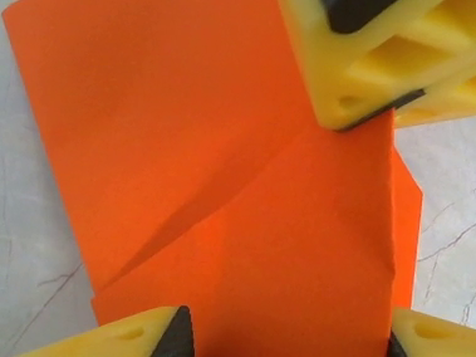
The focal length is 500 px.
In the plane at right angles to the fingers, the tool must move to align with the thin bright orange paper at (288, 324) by 0.002 m to the right and 0.002 m up.
